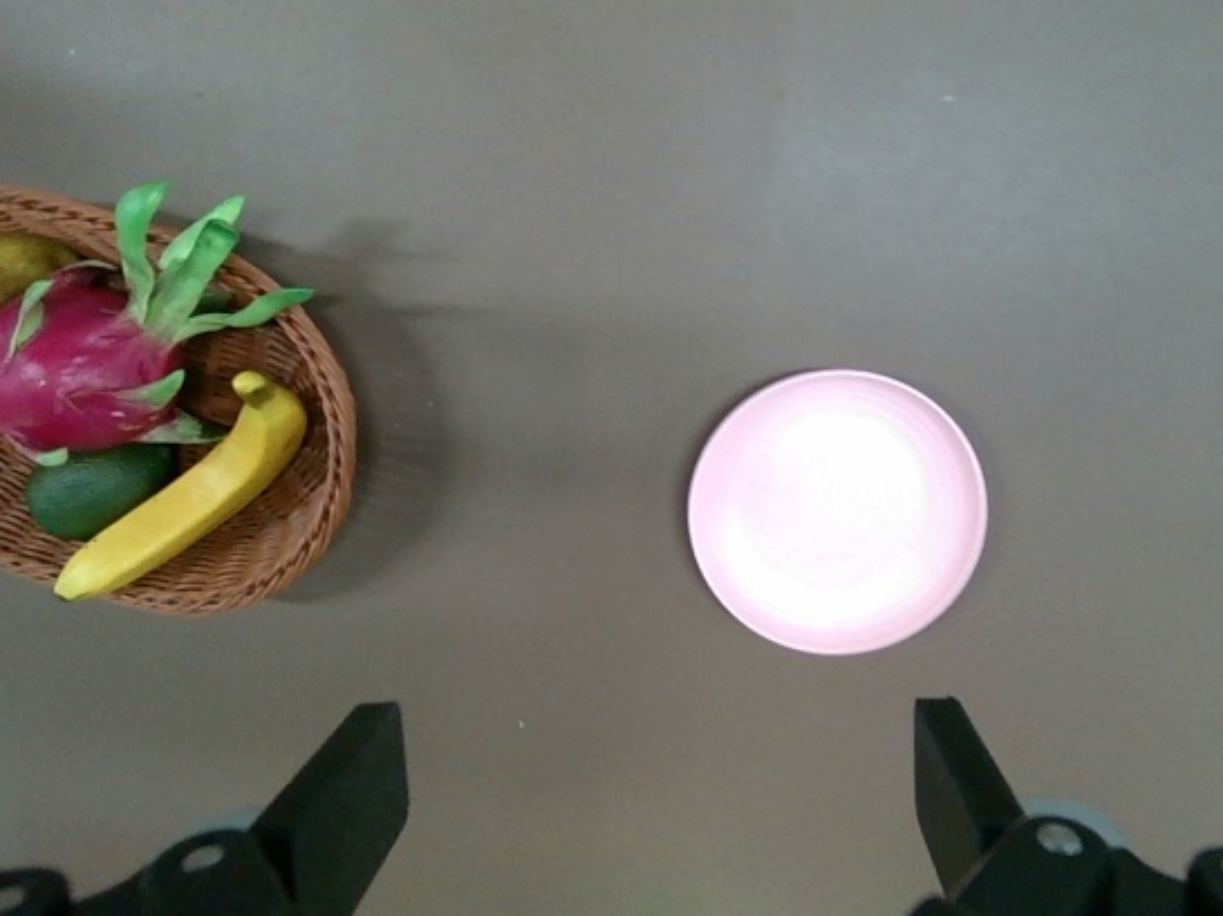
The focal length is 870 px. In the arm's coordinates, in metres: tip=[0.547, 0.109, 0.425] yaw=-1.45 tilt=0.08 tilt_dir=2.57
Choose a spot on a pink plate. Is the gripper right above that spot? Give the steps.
Pink plate: at (838, 487)
Going straight down, the gripper lands at: (726, 379)
Gap right in the picture: about 0.075 m
Gap up in the picture: about -0.074 m
Picture right, in the arm's axes = (cos(yaw), sin(yaw)) = (cos(-1.45), sin(-1.45)) = (0.121, -0.993)
Picture up, in the arm's axes = (-sin(yaw), cos(yaw)) = (0.993, 0.121)
Move = gap right * picture right + gap up * picture up = 0.075 * (0.121, -0.993) + (-0.074) * (0.993, 0.121) = (-0.064, -0.083) m
Target = tip + move = (0.547, 0.109) + (-0.064, -0.083) = (0.483, 0.026) m
Length of the move = sqrt((-0.064)^2 + (-0.083)^2) = 0.105 m
Lined up (within 0.02 m)? 0.105 >= 0.02, so no
